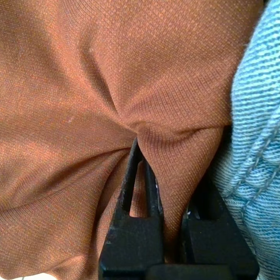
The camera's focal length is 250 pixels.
range to the surface at (70, 126):
151 millimetres
the surface at (44, 253) z-depth:
157 millimetres
the surface at (108, 137) camera distance:
148 millimetres
estimated depth of the surface at (28, 157):
158 millimetres
camera depth of the surface at (16, 157):
159 millimetres
